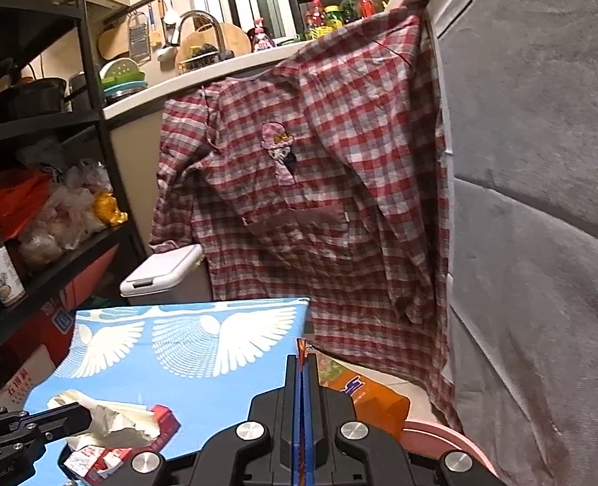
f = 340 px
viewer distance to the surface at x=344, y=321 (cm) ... 83.5
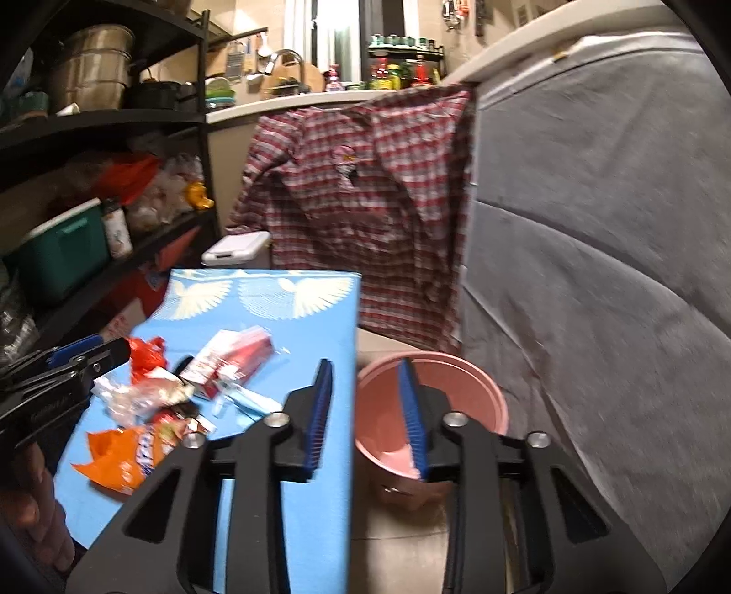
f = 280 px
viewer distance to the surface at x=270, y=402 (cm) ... 30.6
